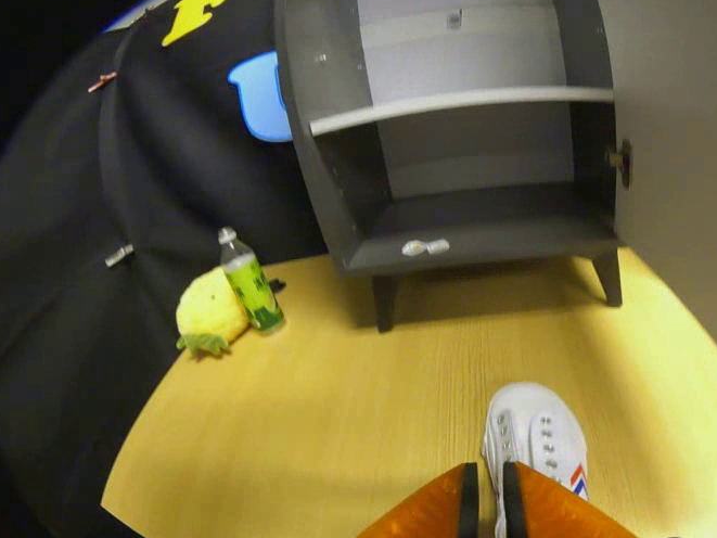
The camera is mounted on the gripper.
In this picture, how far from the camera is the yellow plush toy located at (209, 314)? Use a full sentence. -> The distance from the camera to the yellow plush toy located at (209, 314) is 55.1 cm.
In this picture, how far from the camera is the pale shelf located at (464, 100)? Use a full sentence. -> The distance from the camera to the pale shelf located at (464, 100) is 30.0 cm.
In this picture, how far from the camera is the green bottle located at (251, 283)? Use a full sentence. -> The distance from the camera to the green bottle located at (251, 283) is 53.6 cm.
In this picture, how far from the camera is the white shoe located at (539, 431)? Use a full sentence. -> The distance from the camera to the white shoe located at (539, 431) is 21.7 cm.
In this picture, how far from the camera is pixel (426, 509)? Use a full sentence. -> The distance from the camera to pixel (426, 509) is 9.1 cm.
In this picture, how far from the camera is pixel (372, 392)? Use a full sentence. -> The distance from the camera to pixel (372, 392) is 38.6 cm.
